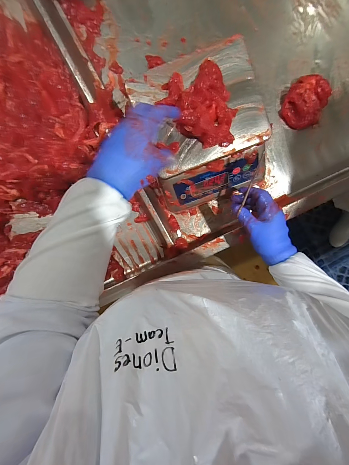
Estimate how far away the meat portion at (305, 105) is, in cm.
49.0
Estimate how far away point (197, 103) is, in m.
0.354
